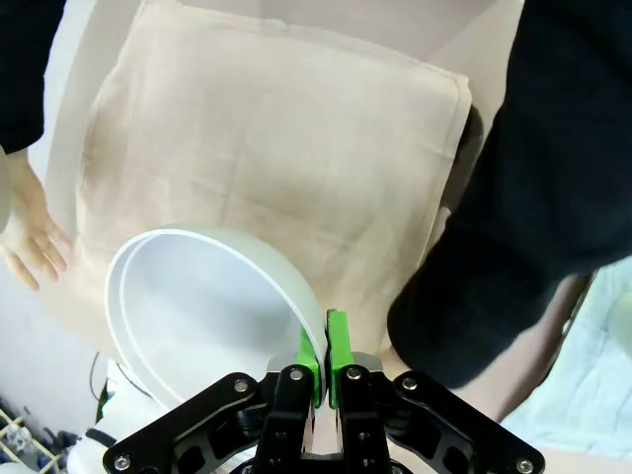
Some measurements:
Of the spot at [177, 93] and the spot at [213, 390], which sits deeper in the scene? The spot at [177, 93].
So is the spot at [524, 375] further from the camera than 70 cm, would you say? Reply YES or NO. NO.
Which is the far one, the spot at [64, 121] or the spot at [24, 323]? The spot at [24, 323].
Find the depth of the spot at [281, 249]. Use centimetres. 37 cm.
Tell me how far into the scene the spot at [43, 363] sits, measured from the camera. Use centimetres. 165 cm.
